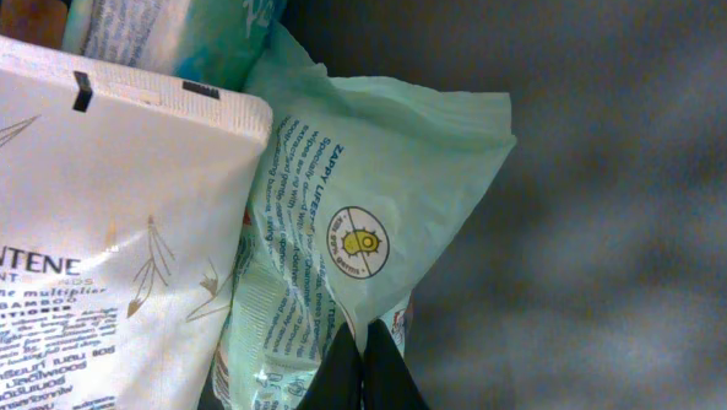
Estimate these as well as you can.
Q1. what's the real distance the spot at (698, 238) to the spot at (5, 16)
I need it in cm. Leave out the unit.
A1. 16.1

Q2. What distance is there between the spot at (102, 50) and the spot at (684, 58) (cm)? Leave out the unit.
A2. 12.4

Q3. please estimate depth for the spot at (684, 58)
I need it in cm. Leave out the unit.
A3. 8.3

